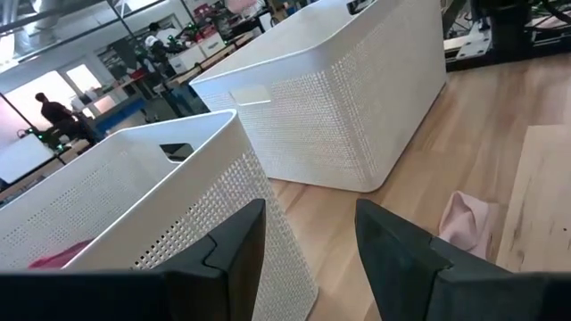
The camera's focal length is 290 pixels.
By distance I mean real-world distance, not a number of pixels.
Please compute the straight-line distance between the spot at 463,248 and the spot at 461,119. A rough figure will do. About 9 inches.
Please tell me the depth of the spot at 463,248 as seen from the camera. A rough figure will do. About 11 inches.
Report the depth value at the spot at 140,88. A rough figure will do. About 160 inches.
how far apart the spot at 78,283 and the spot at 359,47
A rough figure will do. About 13 inches.
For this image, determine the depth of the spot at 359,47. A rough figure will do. About 12 inches.
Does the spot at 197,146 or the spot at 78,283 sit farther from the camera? The spot at 197,146.
